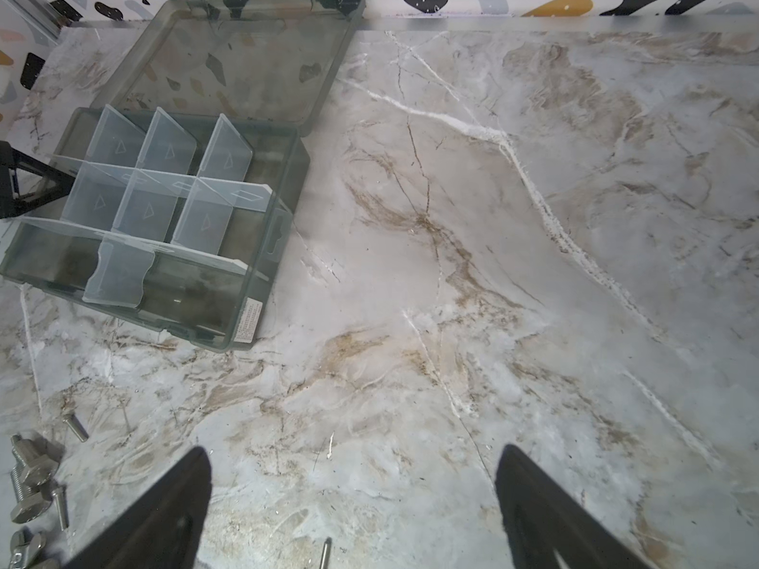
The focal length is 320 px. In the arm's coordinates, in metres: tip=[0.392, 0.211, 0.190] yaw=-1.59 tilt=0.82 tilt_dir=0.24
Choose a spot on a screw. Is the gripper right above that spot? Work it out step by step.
Screw: at (40, 466)
Spot straight below the gripper: (411, 420)
Error right in the image ≈ -0.350 m
Error up in the image ≈ -0.041 m
Image right, in the arm's axes = (cos(yaw), sin(yaw)) = (cos(-1.59), sin(-1.59)) = (-0.019, -1.000)
Image up, in the arm's axes = (-sin(yaw), cos(yaw)) = (1.000, -0.019)
Move = error right × image right + error up × image up = -0.350 × (-0.019, -1.000) + (-0.041) × (1.000, -0.019) = (-0.034, 0.351) m
Target = tip + move = (0.392, 0.211) + (-0.034, 0.351) = (0.358, 0.562) m
Distance to move = √((-0.034)² + 0.351²) = 0.353 m
Lined up (within 0.02 m)? 0.353 ≥ 0.02, so no
